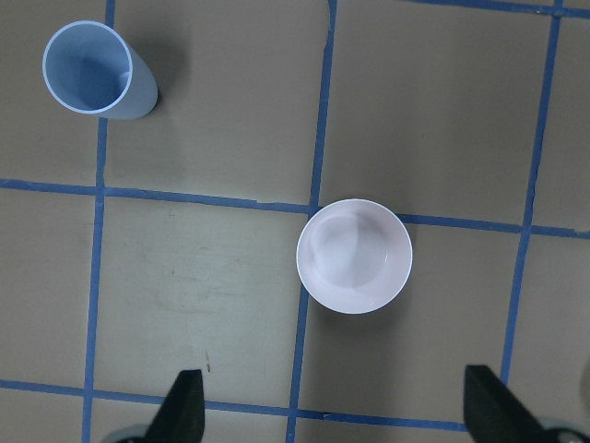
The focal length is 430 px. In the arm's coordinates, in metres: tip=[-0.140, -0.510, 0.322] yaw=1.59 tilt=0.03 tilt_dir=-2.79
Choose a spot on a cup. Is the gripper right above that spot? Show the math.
Cup: at (95, 74)
Spot straight below the gripper: (311, 252)
Error right in the image ≈ -0.226 m
Error up in the image ≈ 0.192 m
Image right, in the arm's axes = (cos(yaw), sin(yaw)) = (cos(1.59), sin(1.59)) = (-0.019, 1.000)
Image up, in the arm's axes = (-sin(yaw), cos(yaw)) = (-1.000, -0.019)
Move = error right * image right + error up * image up = -0.226 * (-0.019, 1.000) + 0.192 * (-1.000, -0.019) = (-0.188, -0.230) m
New position = tip + move = (-0.140, -0.510) + (-0.188, -0.230) = (-0.328, -0.740) m
Length of the move = sqrt((-0.188)^2 + (-0.230)^2) = 0.297 m
Lined up (within 0.02 m)? 0.297 >= 0.02, so no
